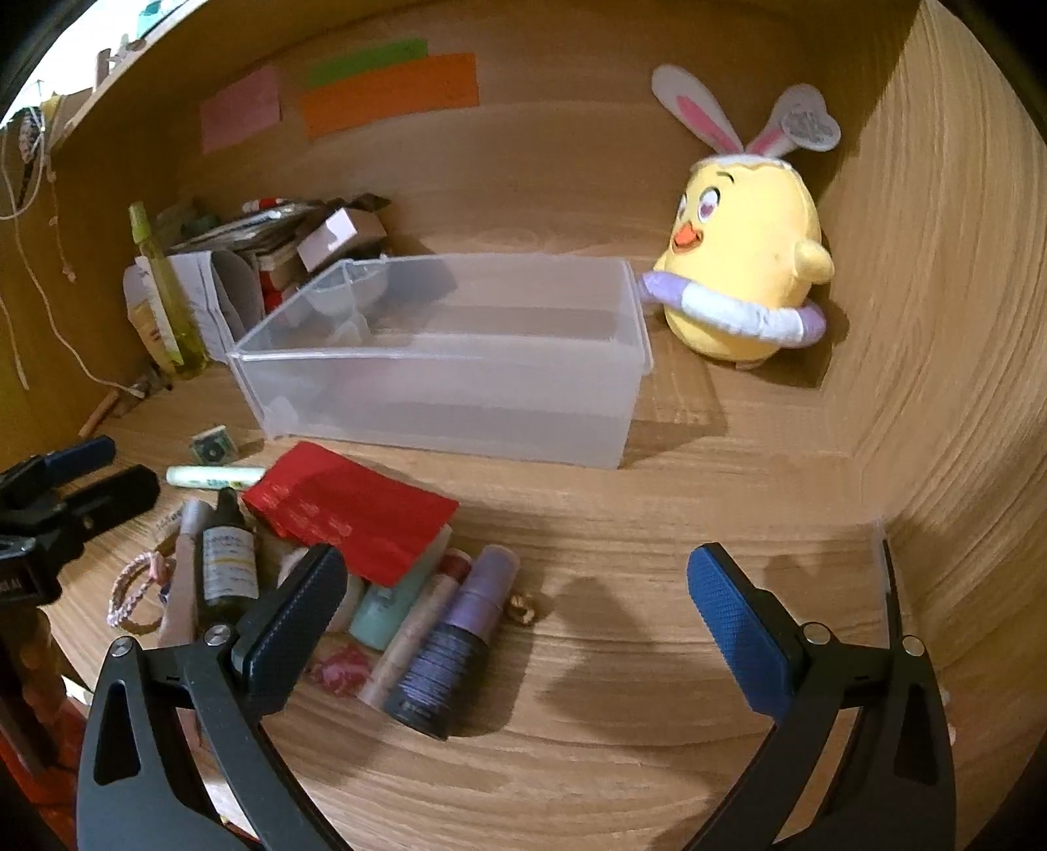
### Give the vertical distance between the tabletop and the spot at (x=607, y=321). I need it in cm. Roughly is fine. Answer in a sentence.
Measured up from the tabletop, the spot at (x=607, y=321) is at 2 cm.

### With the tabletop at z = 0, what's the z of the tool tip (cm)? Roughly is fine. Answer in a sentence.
The fingertips are 6 cm off the tabletop.

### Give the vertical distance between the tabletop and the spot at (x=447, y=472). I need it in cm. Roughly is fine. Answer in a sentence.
Relative to the tabletop, the height of the spot at (x=447, y=472) is 0 cm.

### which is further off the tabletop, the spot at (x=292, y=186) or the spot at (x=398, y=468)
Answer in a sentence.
Of the spot at (x=292, y=186) and the spot at (x=398, y=468), the spot at (x=292, y=186) is higher.

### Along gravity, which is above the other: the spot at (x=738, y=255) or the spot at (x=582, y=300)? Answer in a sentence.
Of the spot at (x=738, y=255) and the spot at (x=582, y=300), the spot at (x=738, y=255) is higher.

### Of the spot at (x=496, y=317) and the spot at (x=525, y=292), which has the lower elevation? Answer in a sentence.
Of the spot at (x=496, y=317) and the spot at (x=525, y=292), the spot at (x=496, y=317) is lower.

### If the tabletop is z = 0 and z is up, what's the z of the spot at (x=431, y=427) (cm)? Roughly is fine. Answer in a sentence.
Measured up from the tabletop, the spot at (x=431, y=427) is at 2 cm.

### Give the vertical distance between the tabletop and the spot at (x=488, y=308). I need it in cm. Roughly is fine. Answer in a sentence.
The spot at (x=488, y=308) is 3 cm above the tabletop.

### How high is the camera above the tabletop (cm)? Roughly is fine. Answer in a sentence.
The lens's height over the tabletop is 18 cm.

